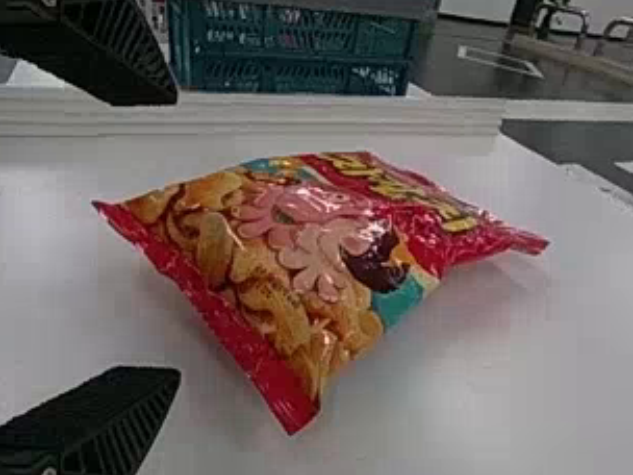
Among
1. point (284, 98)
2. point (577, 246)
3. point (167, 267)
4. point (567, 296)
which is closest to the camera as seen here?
point (167, 267)

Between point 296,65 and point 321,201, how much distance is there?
1.146 feet

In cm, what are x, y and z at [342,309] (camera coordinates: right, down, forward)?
(1.2, 3.1, 19.8)

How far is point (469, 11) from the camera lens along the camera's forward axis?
29.086ft

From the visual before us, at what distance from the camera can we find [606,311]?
0.298m

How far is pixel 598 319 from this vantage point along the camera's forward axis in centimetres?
28.8

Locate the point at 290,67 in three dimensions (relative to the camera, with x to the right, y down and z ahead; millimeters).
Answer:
(-31, -204, 543)

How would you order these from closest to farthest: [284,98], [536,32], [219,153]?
[219,153]
[284,98]
[536,32]

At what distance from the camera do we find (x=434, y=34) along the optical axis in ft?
23.774

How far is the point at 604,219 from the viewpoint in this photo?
1.374 feet

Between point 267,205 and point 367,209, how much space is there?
2.12 inches

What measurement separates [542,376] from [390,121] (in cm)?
38.4

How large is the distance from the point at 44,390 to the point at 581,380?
27.0cm

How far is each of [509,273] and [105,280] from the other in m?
0.268

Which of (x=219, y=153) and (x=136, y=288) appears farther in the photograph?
(x=219, y=153)

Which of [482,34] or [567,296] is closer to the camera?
[567,296]

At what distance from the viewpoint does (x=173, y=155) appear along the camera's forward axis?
0.428 metres

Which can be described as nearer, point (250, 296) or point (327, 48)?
point (250, 296)

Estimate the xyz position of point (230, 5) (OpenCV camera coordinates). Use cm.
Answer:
(-9.4, -25.4, 49.6)

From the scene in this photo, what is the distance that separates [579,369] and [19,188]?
398 millimetres

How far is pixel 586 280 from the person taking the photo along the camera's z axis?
0.327 m

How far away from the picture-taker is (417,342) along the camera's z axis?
25.5 cm

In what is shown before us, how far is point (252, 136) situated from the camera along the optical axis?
491mm
